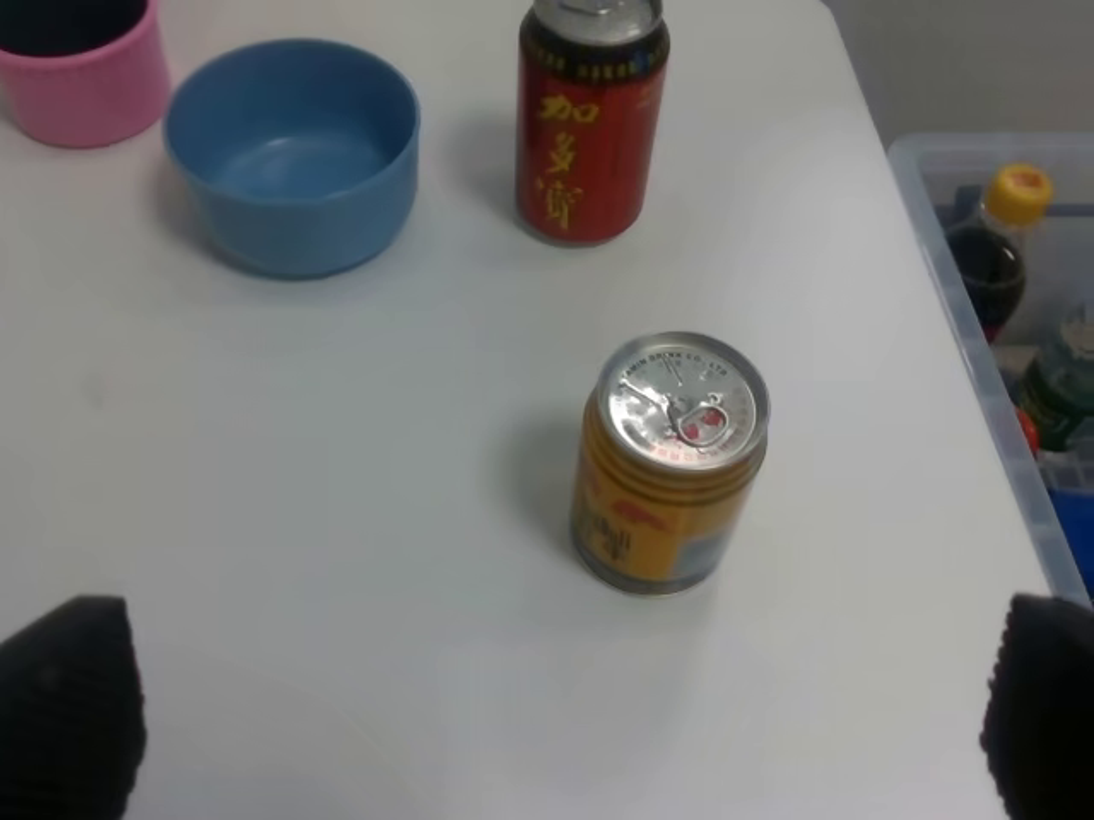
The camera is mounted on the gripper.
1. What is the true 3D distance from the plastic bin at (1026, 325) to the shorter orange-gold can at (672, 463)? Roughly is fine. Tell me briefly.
Somewhere around 17 inches.
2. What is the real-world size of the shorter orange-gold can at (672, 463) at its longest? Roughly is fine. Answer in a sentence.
I'd put the shorter orange-gold can at (672, 463) at 4 inches.
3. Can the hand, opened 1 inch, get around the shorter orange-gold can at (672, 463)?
No.
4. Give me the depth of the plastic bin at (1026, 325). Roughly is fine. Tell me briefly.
Roughly 27 inches.
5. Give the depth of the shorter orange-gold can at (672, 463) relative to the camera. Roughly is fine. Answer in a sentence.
It's 13 inches away.
